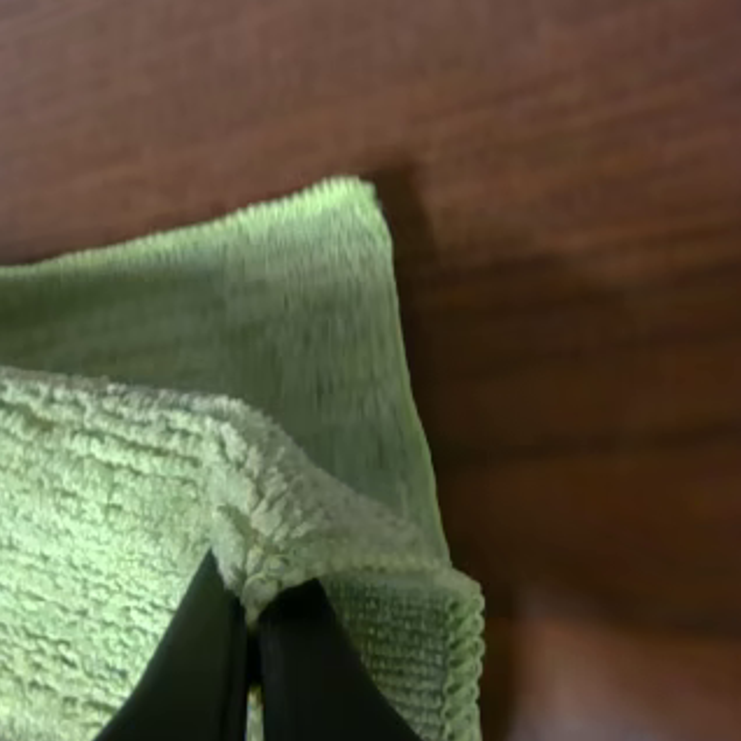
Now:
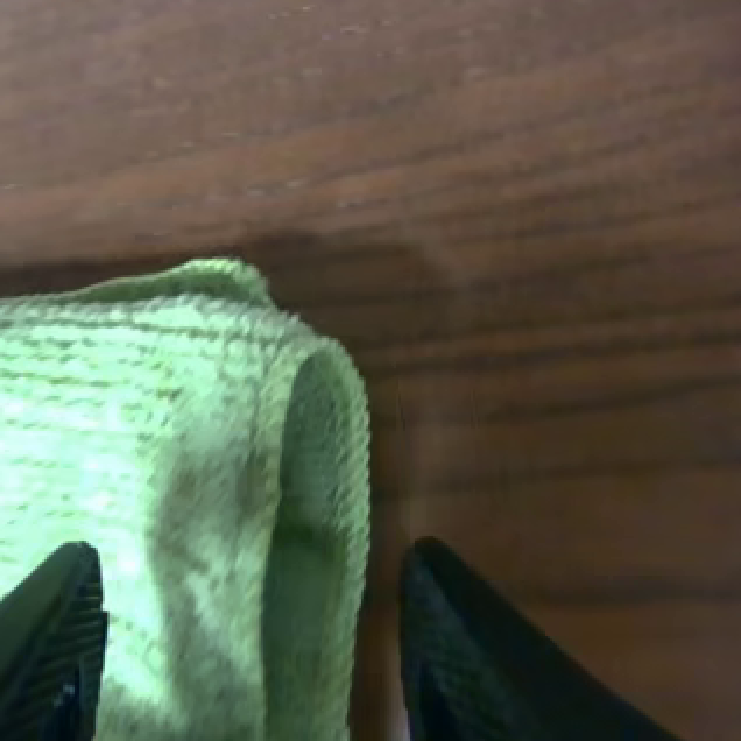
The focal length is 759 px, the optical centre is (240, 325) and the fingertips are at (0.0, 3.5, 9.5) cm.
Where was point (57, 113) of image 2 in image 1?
[187, 87]
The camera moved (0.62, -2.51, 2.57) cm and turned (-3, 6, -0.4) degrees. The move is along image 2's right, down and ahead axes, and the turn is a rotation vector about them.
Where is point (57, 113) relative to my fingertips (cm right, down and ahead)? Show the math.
Same point in image 1: (187, 87)
Lens distortion: small
Corrected for the turn = (187, 87) rotated by (3, -6, 0.4) degrees = (106, 38)
Shift in y = 38 - 113 = -75 px
Pixels from centre = 38 - 325 = -287 px
Depth = (focal length × move down - pixels from centre × move ahead) / shift = (759 × (-2.51) - (-287) × 2.57) / (-75) = (-1905.09 - (-737.59)) / (-75) = -1167.5 / (-75) = 15.6 cm
Right of the camera = (x - centre x) × depth / focal length = (57 - 240) × 15.6 / 759 = -3.8 cm
Down from the camera = (y - centre y) × depth / focal length = (113 - 325) × 15.6 / 759 = -4.4 cm
Offset = (right, down, depth) - fingertips = (-3.8, -4.4, 15.6) - (0.0, 3.5, 9.5) = (-3.8, -7.9, 6.1) cm
Would the fingertips close on that exact spot? no
